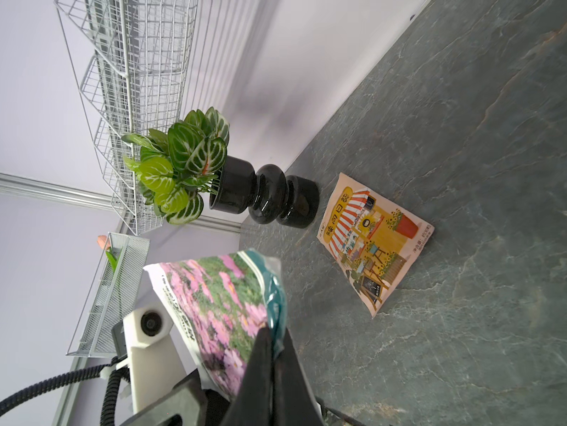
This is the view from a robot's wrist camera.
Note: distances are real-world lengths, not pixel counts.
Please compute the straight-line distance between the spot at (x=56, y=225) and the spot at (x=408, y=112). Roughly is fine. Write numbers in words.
Ninety centimetres
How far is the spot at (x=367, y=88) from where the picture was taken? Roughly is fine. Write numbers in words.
Thirty-seven centimetres
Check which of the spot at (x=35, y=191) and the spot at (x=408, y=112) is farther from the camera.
The spot at (x=35, y=191)
